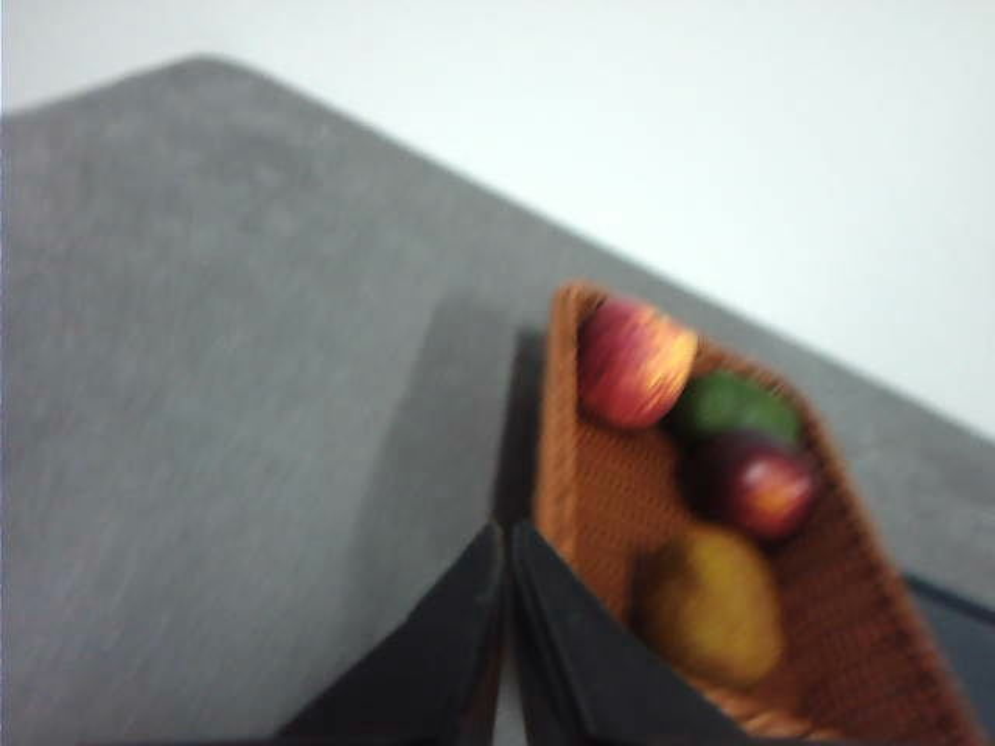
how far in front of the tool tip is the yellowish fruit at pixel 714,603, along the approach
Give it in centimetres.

13.1 cm forward.

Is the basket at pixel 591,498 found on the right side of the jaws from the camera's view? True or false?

true

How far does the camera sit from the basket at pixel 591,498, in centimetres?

The camera is 37.0 cm from the basket at pixel 591,498.

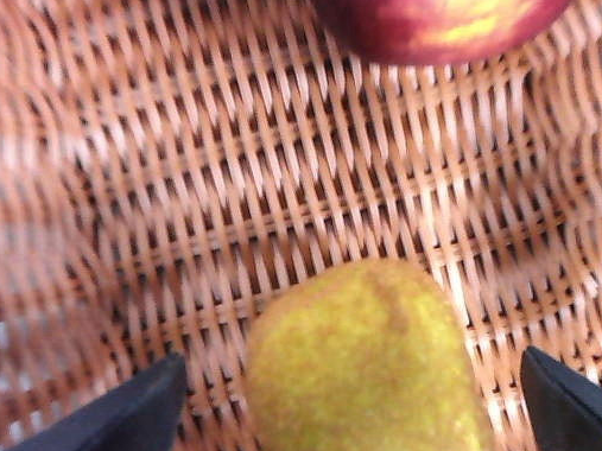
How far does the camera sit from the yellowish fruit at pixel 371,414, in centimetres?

The camera is 10.7 cm from the yellowish fruit at pixel 371,414.

